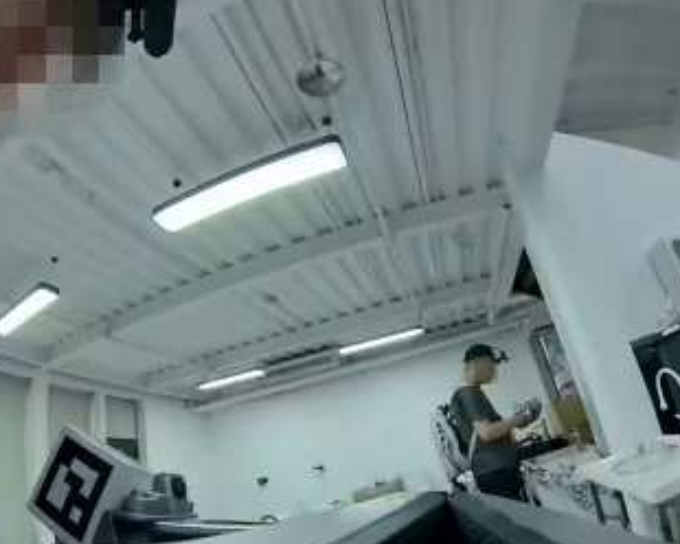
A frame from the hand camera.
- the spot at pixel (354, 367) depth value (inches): 179.1
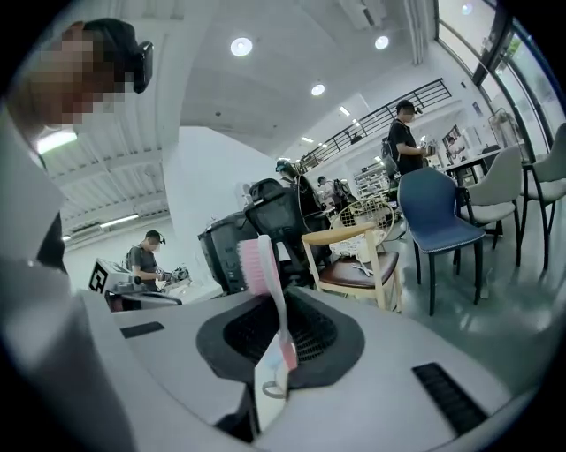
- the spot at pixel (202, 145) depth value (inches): 98.5
